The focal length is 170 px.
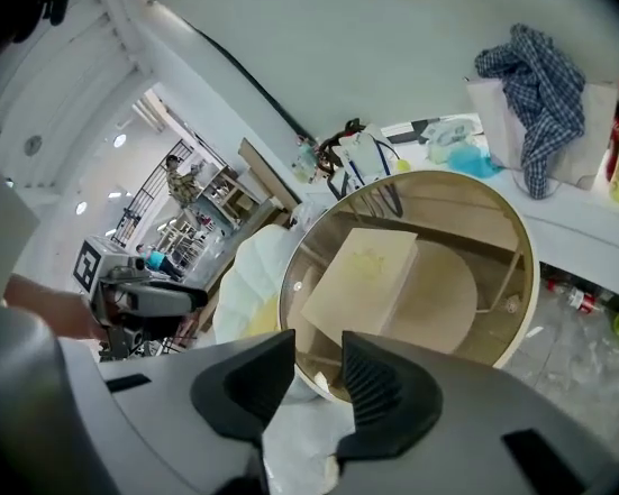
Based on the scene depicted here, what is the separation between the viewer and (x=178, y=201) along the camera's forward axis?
2.29m

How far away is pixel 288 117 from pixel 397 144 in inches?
34.08

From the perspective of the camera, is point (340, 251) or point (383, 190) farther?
point (383, 190)

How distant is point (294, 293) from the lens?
52.3 cm

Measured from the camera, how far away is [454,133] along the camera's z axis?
14.19 inches

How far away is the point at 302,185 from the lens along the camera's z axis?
1.36 m

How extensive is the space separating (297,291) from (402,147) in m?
0.78

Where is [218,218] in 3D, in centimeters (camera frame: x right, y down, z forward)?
(-154.1, -49.4, 270.4)

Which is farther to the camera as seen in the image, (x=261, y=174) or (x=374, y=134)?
(x=261, y=174)

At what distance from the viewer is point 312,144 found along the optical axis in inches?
46.30

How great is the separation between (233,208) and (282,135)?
7.325 ft

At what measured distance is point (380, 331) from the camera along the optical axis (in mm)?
224

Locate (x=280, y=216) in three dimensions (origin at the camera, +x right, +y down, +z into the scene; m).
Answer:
(-0.382, -0.410, 2.191)

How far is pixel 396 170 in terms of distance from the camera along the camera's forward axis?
0.57 meters

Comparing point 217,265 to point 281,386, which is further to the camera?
point 217,265

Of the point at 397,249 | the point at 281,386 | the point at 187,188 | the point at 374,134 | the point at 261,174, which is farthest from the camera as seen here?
the point at 187,188

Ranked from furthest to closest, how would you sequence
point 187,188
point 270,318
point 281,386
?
1. point 187,188
2. point 270,318
3. point 281,386

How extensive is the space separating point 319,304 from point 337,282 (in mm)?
58

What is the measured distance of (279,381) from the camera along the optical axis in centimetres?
8.1

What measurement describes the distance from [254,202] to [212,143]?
4.207ft

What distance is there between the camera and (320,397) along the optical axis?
61.7cm

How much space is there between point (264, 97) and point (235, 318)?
5.131 feet

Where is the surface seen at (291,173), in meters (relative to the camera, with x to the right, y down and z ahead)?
(-0.148, -0.594, 1.304)
